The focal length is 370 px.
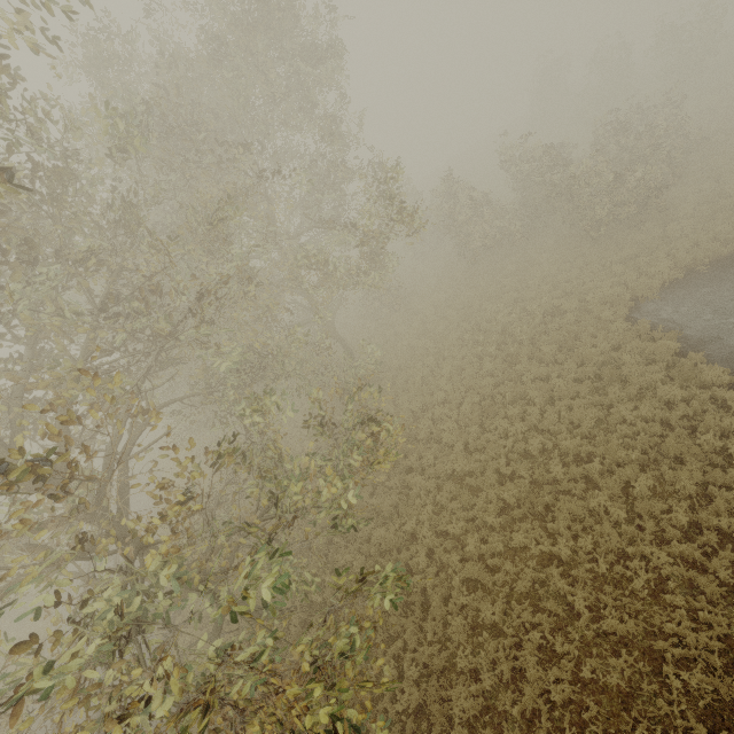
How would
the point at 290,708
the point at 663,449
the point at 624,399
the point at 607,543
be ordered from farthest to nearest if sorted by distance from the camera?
1. the point at 624,399
2. the point at 663,449
3. the point at 607,543
4. the point at 290,708

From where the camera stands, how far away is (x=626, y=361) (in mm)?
13164

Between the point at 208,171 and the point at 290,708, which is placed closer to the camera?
the point at 290,708

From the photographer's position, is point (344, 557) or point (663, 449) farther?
point (344, 557)

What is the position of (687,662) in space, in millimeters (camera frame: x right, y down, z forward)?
(6558, 6041, 7508)

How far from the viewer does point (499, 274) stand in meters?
21.8

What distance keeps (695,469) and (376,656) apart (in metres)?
9.81

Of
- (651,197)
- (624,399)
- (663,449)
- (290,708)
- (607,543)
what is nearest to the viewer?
(290,708)

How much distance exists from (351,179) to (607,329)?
41.0ft

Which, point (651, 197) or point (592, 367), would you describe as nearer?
point (592, 367)

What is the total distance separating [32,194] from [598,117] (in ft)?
85.7

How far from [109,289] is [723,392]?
17068 millimetres

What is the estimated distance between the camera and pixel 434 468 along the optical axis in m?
13.3

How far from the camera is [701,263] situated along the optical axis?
50.5 feet

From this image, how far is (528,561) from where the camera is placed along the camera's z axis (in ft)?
33.4

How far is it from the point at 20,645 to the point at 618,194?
81.6 ft

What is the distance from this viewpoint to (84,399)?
10648mm

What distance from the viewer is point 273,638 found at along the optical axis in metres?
4.61

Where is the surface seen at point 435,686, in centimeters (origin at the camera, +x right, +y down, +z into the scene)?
(165, 774, 889)

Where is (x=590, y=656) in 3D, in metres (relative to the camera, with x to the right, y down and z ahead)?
(5.00, 6.49, 8.22)

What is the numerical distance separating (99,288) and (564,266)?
22.5 metres

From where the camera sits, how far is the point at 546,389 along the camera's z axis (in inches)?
545

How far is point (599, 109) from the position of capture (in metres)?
33.9
